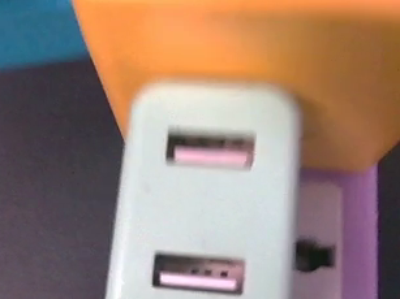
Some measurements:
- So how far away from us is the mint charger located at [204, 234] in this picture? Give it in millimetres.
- ~67 mm
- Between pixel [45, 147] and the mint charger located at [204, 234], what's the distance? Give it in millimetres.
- ~102 mm
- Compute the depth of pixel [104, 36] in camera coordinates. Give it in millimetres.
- ~71 mm
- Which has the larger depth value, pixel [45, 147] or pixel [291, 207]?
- pixel [45, 147]
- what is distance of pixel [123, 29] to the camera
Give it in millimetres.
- ~69 mm
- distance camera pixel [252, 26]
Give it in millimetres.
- ~66 mm
